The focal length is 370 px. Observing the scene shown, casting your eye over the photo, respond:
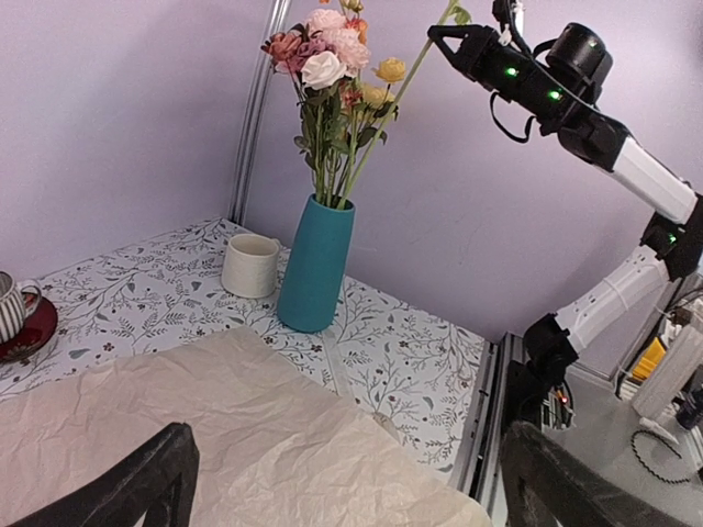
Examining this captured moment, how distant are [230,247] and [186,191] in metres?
0.263

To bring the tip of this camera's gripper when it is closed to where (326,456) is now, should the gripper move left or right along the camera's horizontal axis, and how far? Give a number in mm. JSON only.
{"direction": "left", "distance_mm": 24}

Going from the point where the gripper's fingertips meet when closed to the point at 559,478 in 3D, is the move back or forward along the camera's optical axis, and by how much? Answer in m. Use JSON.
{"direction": "back", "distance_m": 0.032}

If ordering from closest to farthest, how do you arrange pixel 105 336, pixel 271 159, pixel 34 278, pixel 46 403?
pixel 46 403 < pixel 105 336 < pixel 34 278 < pixel 271 159

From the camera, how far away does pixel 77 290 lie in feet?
1.681

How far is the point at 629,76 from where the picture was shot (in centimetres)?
50.7

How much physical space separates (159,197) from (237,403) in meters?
0.491

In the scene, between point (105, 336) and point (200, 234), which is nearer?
point (105, 336)

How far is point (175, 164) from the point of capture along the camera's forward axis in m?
0.715

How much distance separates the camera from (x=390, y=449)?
394 mm

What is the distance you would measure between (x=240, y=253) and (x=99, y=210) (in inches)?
11.42

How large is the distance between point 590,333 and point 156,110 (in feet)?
2.743

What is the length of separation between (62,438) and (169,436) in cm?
37.0

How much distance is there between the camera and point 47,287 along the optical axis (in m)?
0.489

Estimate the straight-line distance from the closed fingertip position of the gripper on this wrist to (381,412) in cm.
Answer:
42.2

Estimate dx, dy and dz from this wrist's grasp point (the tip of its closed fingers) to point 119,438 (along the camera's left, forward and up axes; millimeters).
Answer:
(251, 231, -146)

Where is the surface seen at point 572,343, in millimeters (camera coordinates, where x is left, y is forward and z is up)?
(-333, 477, -125)

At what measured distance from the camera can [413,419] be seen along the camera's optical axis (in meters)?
0.481

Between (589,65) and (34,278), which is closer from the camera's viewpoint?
(589,65)

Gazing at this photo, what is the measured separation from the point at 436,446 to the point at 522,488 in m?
0.417

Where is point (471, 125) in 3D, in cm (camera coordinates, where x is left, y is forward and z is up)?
(-24.2, 67.4, 25.9)

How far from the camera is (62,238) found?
524 mm

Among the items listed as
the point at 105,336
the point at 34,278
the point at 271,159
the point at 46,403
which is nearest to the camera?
the point at 46,403

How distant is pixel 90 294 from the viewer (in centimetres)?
51.5

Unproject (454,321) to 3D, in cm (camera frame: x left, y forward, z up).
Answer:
(-23.9, 81.1, -14.1)

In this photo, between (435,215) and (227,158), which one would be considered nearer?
(435,215)

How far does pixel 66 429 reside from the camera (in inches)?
11.93
